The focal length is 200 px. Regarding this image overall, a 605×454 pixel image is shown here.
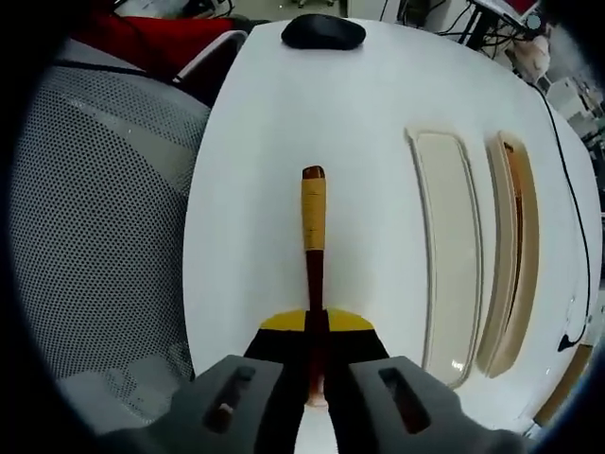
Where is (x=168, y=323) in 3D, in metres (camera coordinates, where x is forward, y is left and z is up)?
(0.142, 0.146, -0.103)

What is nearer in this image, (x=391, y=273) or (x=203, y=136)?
(x=391, y=273)

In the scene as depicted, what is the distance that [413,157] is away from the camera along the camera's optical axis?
5.42 inches

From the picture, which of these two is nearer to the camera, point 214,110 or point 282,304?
point 282,304

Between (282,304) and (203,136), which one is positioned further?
(203,136)

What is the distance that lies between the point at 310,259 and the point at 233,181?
0.085 meters

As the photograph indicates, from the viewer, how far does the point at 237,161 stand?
149mm

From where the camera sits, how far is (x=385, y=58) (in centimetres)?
15.7

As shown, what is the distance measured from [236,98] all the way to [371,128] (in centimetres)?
13.2

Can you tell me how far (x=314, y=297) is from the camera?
0.407 feet

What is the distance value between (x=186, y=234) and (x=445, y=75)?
32.2 cm

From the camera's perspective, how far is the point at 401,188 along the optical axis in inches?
5.31

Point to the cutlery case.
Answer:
[516,246]

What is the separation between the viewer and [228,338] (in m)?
0.128

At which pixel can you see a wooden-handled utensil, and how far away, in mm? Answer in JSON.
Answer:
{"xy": [313, 227], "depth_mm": 128}

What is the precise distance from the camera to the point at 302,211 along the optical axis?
0.435 feet

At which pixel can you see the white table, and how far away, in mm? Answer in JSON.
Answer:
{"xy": [265, 151], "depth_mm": 148}

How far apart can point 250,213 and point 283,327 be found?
0.284 feet

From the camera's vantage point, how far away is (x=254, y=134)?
0.498 ft

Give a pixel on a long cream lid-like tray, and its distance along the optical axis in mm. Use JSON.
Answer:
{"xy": [451, 236], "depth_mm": 126}

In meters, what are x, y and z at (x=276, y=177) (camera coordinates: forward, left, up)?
(0.144, 0.027, 0.032)
